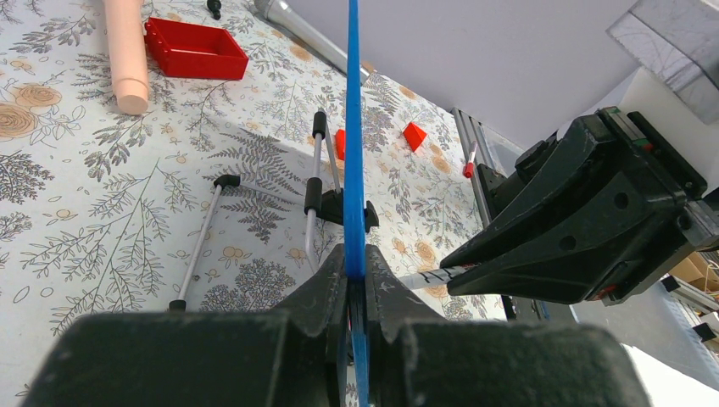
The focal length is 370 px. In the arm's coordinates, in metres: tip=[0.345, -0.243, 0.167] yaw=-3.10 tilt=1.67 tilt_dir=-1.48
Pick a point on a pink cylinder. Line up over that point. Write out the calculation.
Pink cylinder: pixel (125, 42)
Going straight down, the gripper lands at: (249, 385)
Gap right in the picture ~ -0.202 m
Gap up in the picture ~ 0.280 m
Picture right, in the arm's axes = (cos(yaw), sin(yaw)) = (cos(-3.10), sin(-3.10)) = (-0.999, -0.042)
Picture up, in the arm's axes = (-sin(yaw), cos(yaw)) = (0.042, -0.999)
Move = gap right * picture right + gap up * picture up = -0.202 * (-0.999, -0.042) + 0.280 * (0.042, -0.999) = (0.214, -0.271) m
New position = tip + move = (0.345, -0.243) + (0.214, -0.271) = (0.559, -0.514) m
Distance to move = sqrt(0.214**2 + (-0.271)**2) = 0.345 m
Lined up before the move (within 0.02 m)? 0.345 >= 0.02, so no
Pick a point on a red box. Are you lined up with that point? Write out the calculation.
Red box: pixel (198, 59)
Going straight down, the gripper lands at: (249, 385)
Gap right in the picture ~ -0.142 m
Gap up in the picture ~ 0.323 m
Picture right, in the arm's axes = (cos(yaw), sin(yaw)) = (cos(-3.10), sin(-3.10)) = (-0.999, -0.042)
Picture up, in the arm's axes = (-sin(yaw), cos(yaw)) = (0.042, -0.999)
Move = gap right * picture right + gap up * picture up = -0.142 * (-0.999, -0.042) + 0.323 * (0.042, -0.999) = (0.155, -0.317) m
New position = tip + move = (0.345, -0.243) + (0.155, -0.317) = (0.500, -0.560) m
Distance to move = sqrt(0.155**2 + (-0.317)**2) = 0.353 m
Lined up (within 0.02 m)? 0.353 >= 0.02, so no
